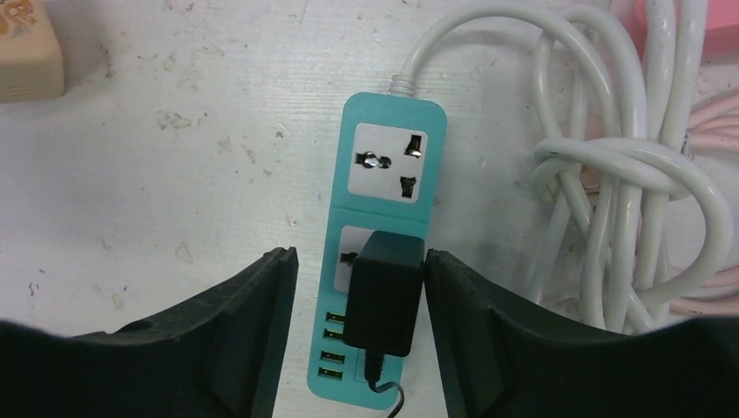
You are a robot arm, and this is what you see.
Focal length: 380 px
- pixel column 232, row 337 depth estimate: 8.1 cm
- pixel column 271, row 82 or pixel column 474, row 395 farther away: pixel column 271, row 82
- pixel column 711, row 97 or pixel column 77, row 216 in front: pixel column 711, row 97
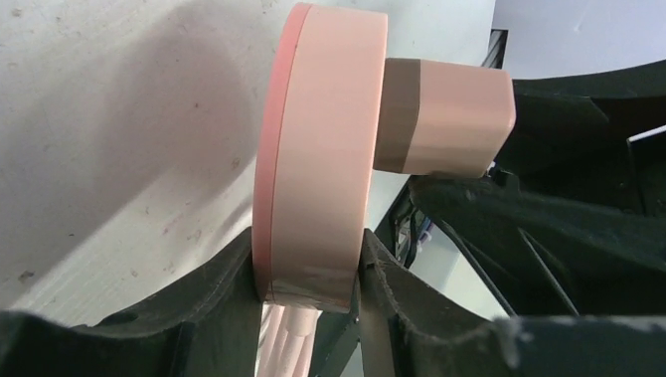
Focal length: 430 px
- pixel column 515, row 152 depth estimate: 19.7 cm
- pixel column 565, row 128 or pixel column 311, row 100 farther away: pixel column 565, row 128
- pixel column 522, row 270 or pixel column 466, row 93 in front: pixel column 466, row 93
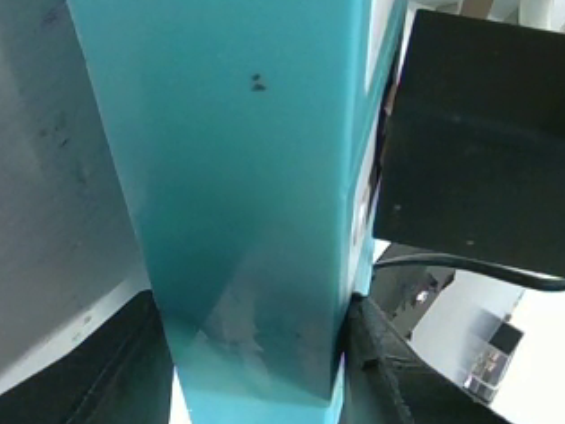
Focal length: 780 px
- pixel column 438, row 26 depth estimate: 12.7 cm
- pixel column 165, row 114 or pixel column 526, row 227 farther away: pixel column 526, row 227
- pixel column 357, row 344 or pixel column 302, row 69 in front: pixel column 302, row 69
